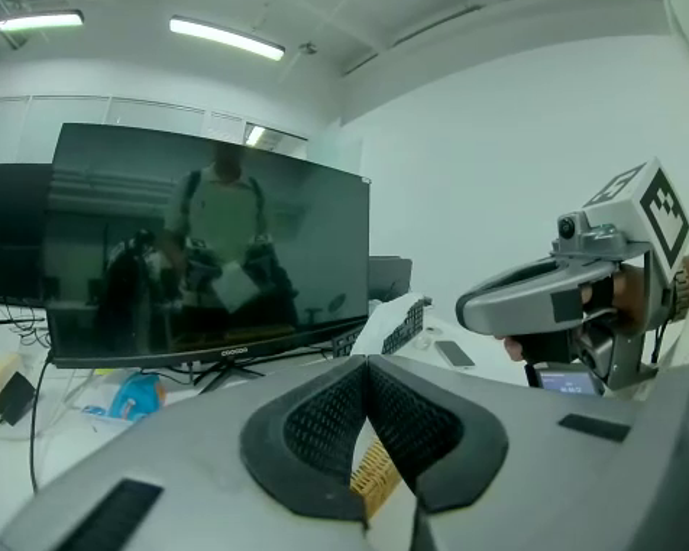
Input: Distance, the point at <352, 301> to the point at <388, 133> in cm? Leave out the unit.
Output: 207.2
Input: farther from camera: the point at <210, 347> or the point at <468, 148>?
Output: point at <468, 148>
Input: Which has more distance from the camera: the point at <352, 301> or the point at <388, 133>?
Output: point at <388, 133>
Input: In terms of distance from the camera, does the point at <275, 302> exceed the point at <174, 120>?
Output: No
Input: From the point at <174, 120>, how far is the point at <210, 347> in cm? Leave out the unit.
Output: 285.5
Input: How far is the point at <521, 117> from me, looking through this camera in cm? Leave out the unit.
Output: 93.1
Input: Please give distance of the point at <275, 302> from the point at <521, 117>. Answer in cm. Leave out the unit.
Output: 173.4
